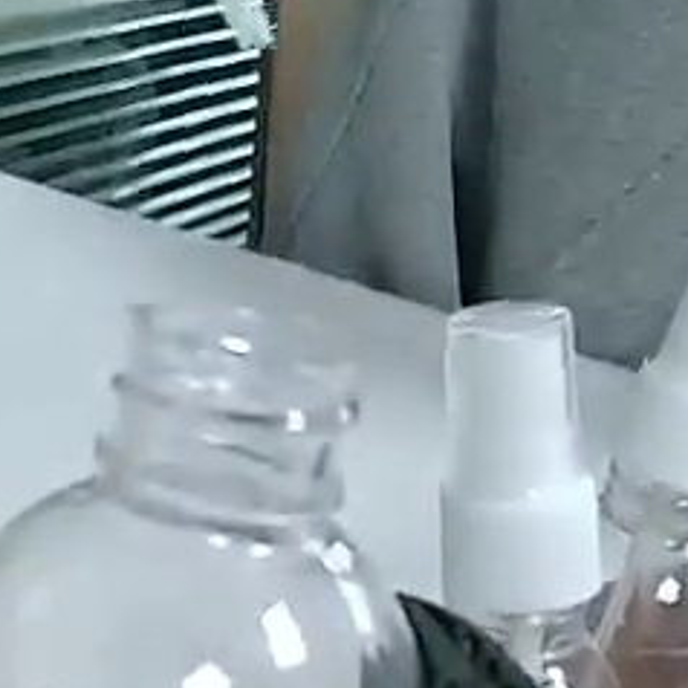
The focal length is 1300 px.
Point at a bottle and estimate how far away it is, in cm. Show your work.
Pixel: (521, 556)
Edges: (442, 553), (597, 532)
Size in the image = √((597 - 442)² + (553 - 532)²) = 156 px
Actual size ≈ 2.2 cm
Depth = focal length · actual size / size in the image = 1300 · 2.2 / 156 = 18.3 cm
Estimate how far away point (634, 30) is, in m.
0.438
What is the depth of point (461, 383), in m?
0.174
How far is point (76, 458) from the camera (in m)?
0.423
